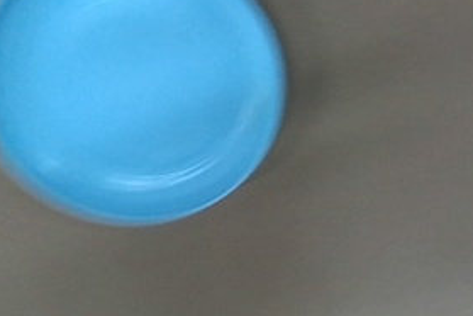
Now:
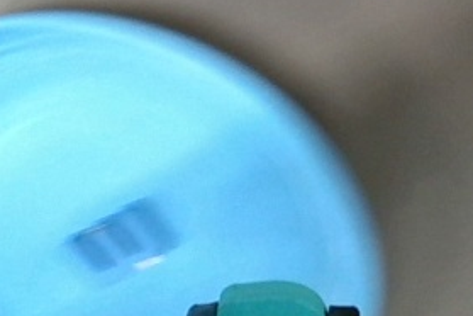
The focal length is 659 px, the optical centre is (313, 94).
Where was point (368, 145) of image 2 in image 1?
[290, 43]
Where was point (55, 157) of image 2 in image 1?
[123, 23]
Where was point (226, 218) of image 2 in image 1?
[210, 71]
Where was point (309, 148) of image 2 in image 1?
[266, 33]
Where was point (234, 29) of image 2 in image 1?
out of view
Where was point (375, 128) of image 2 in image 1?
[295, 34]
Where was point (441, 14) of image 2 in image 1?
out of view
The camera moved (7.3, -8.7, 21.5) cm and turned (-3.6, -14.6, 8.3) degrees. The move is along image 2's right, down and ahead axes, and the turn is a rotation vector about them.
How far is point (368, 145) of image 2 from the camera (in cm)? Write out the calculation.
In image 1: (290, 43)
Lens distortion: small
Without the rotation = (290, 43) rotated by (3.6, 14.6, -8.3) degrees = (450, -9)
Parallax in y = -9 - 145 = -154 px
Pixels from centre = -9 - 94 = -103 px
Depth = (focal length * move down - pixels from centre * move ahead) / parallax = (659 * (-8.7) - (-103) * 21.5) / (-154) = (-5733.3 - (-2214.5)) / (-154) = -3518.8 / (-154) = 22.8 cm
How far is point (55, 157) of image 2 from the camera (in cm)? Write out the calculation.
In image 1: (123, 23)
Lens distortion: small
Without the rotation = (123, 23) rotated by (3.6, 14.6, -8.3) degrees = (284, 0)
Parallax in x = 284 - 55 = 229 px
Pixels from centre = 284 - 313 = -29 px
Depth = (focal length * move right - pixels from centre * move ahead) / parallax = (659 * 7.3 - (-29) * 21.5) / 229 = (4810.7 - (-623.5)) / 229 = 5434.2 / 229 = 23.7 cm
